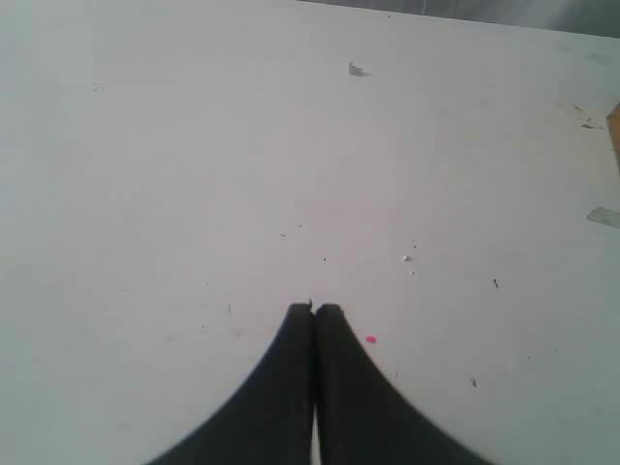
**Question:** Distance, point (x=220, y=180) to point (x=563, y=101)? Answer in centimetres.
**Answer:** 36.2

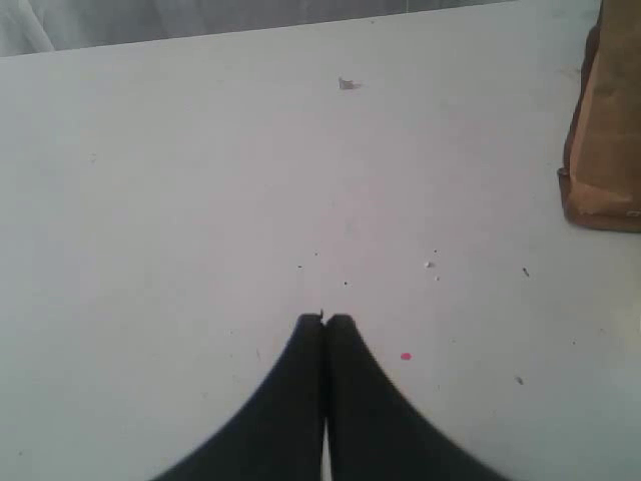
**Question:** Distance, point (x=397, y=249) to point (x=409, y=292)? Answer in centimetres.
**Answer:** 4.0

